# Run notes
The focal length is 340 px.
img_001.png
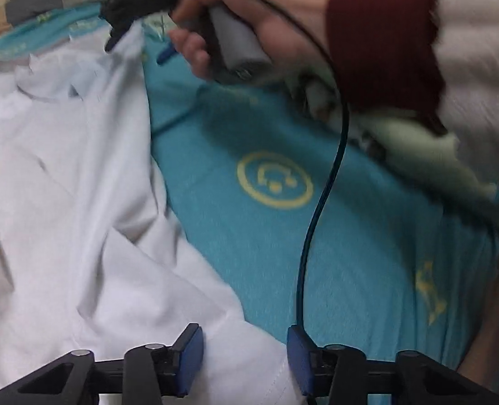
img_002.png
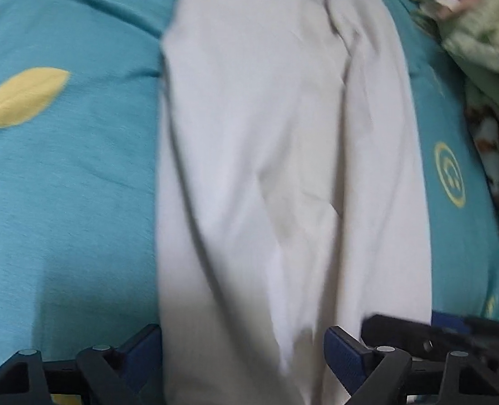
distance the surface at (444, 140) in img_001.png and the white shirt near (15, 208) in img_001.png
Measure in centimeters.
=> My estimate is 37.5cm.
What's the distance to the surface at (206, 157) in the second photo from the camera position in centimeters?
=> It's 16.2cm away.
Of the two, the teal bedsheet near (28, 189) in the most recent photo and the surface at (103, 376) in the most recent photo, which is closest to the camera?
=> It looks like the surface at (103, 376) in the most recent photo is nearer.
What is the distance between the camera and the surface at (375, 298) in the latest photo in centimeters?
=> 19.4cm, roughly.
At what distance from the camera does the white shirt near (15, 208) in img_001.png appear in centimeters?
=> The depth is 20.8cm.
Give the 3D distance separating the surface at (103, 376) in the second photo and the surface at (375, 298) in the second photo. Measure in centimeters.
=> Just about 16.7cm.
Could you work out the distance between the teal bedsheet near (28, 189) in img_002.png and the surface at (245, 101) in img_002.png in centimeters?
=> It's about 12.5cm.
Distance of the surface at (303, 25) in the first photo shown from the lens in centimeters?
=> Looks like 18.2cm.
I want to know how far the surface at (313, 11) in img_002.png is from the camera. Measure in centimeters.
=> Looks like 30.7cm.
